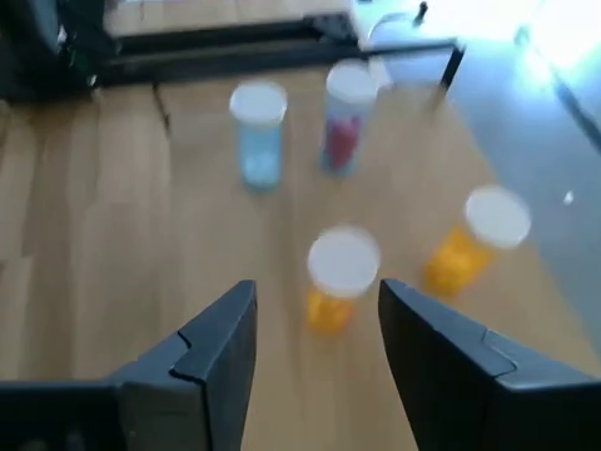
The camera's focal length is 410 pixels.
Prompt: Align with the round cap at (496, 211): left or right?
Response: right

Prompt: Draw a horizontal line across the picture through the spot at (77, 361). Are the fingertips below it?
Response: no

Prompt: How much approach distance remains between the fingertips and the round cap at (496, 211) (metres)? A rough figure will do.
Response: roughly 0.06 m

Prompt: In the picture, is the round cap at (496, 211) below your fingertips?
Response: no

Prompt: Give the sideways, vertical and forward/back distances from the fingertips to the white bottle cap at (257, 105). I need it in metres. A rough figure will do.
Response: left: 0.02 m / up: 0.04 m / forward: 0.10 m

